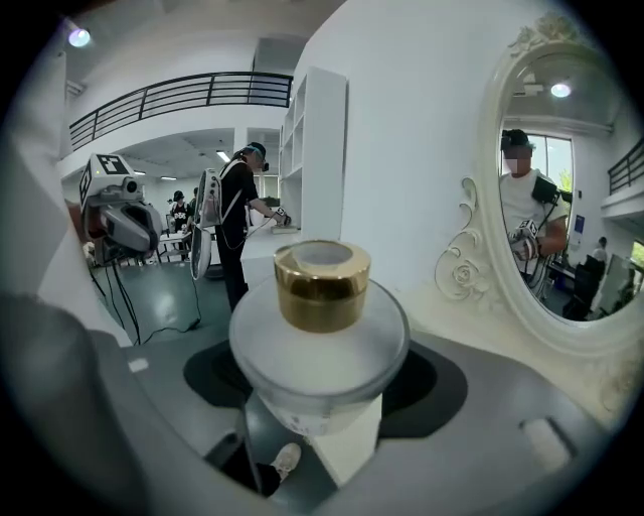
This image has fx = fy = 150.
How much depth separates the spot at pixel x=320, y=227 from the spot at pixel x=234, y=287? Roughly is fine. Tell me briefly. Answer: Roughly 367 millimetres farther from the camera.
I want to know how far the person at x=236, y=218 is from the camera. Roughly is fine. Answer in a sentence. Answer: It's 1207 millimetres away.
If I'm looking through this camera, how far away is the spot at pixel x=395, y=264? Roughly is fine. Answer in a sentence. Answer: It's roughly 631 millimetres from the lens.
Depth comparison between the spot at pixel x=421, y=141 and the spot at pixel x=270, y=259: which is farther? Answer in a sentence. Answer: The farther one is the spot at pixel x=270, y=259.
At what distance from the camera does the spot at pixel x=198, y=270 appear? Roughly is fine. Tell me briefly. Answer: Approximately 1084 millimetres.
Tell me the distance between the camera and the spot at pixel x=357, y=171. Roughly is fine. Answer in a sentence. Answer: It's about 799 millimetres away.
